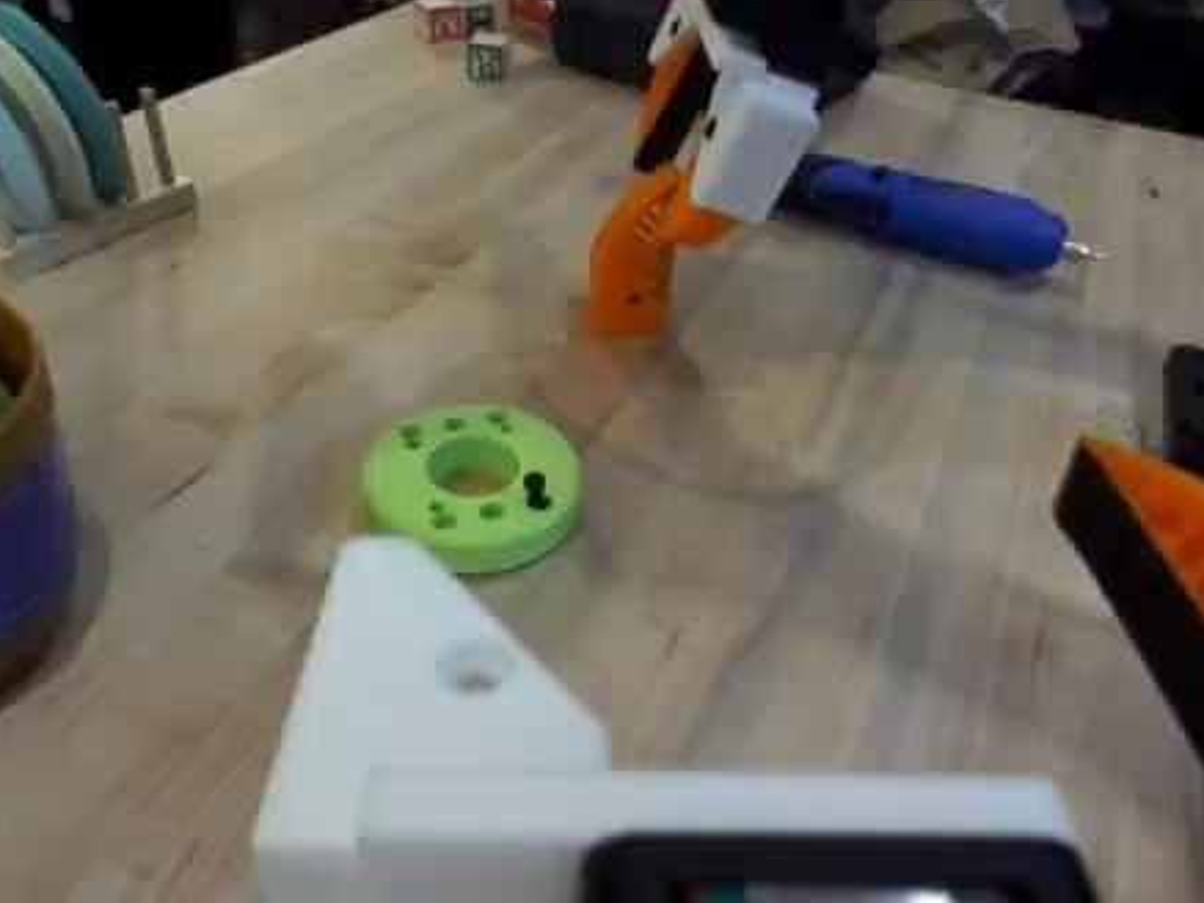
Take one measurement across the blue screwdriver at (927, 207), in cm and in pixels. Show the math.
Real size: about 4.5 cm
Edges: (917, 250), (935, 178)
Size in the image = sqrt((935 - 917)^2 + (250 - 178)^2) = 74 px
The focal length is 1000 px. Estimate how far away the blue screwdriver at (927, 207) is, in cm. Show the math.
Depth = focal length * real size / size in the image = 1000 * 4.5 / 74 = 60.8 cm
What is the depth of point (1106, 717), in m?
0.357
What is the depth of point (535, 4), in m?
0.921
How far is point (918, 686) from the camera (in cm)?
36.2
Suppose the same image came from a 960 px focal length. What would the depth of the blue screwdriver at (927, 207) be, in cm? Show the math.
Depth = focal length * real size / size in the image = 960 * 4.5 / 74 = 58.4 cm
